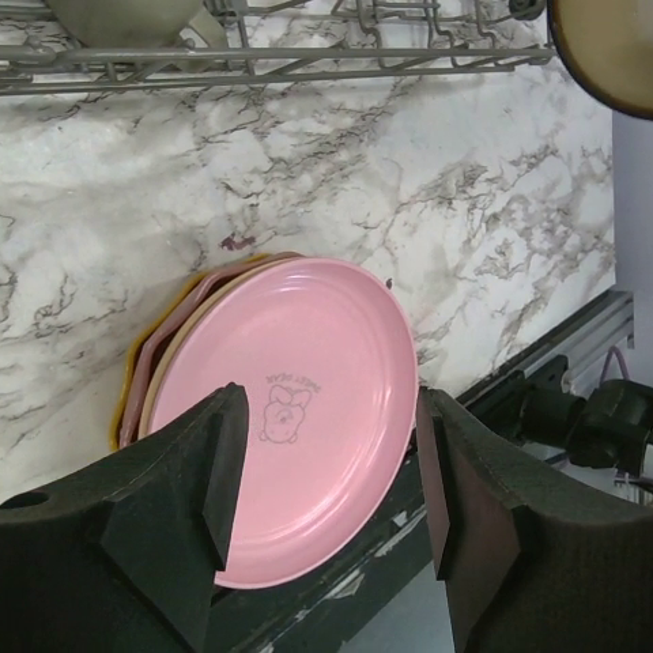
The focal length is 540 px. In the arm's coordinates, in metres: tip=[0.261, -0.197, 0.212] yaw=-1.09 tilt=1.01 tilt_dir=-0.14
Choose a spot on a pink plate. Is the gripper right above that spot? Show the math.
Pink plate: pixel (313, 333)
Going straight down, the gripper lands at: (97, 336)
Error right in the picture ~ 0.112 m
Error up in the picture ~ -0.003 m
Picture right, in the arm's axes = (cos(yaw), sin(yaw)) = (cos(-1.09), sin(-1.09)) = (0.462, -0.887)
Picture up, in the arm's axes = (-sin(yaw), cos(yaw)) = (0.887, 0.462)
Move = error right * picture right + error up * picture up = 0.112 * (0.462, -0.887) + (-0.003) * (0.887, 0.462) = (0.049, -0.101) m
Target = tip + move = (0.261, -0.197) + (0.049, -0.101) = (0.310, -0.298) m
Length of the move = sqrt(0.049**2 + (-0.101)**2) = 0.112 m
Lined up (within 0.02 m)? 0.112 >= 0.02, so no
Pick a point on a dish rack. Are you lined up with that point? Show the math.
Dish rack: pixel (365, 30)
Going straight down, the gripper lands at: (97, 336)
Error right in the picture ~ 0.193 m
Error up in the picture ~ 0.212 m
Picture right, in the arm's axes = (cos(yaw), sin(yaw)) = (cos(-1.09), sin(-1.09)) = (0.462, -0.887)
Picture up, in the arm's axes = (-sin(yaw), cos(yaw)) = (0.887, 0.462)
Move = error right * picture right + error up * picture up = 0.193 * (0.462, -0.887) + 0.212 * (0.887, 0.462) = (0.277, -0.073) m
Target = tip + move = (0.261, -0.197) + (0.277, -0.073) = (0.538, -0.270) m
Length of the move = sqrt(0.277**2 + (-0.073)**2) = 0.286 m
Lined up (within 0.02 m)? 0.286 >= 0.02, so no
